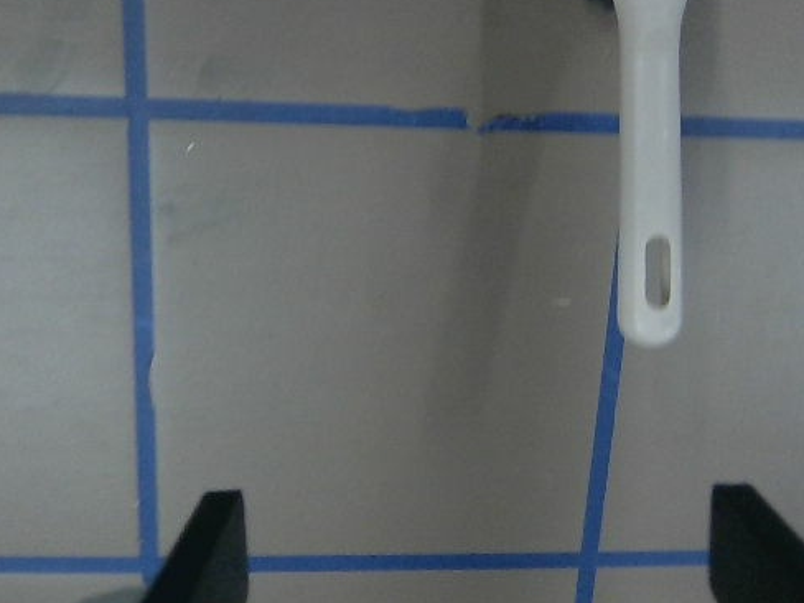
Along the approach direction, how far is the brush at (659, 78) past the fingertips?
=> 14.9 centimeters
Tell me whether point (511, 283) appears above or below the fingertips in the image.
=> Above
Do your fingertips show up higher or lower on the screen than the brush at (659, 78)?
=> Lower
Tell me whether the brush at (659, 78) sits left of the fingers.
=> Nope
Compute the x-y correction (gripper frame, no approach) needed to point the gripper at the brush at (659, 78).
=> Right 8.1 centimeters, up 10.1 centimeters
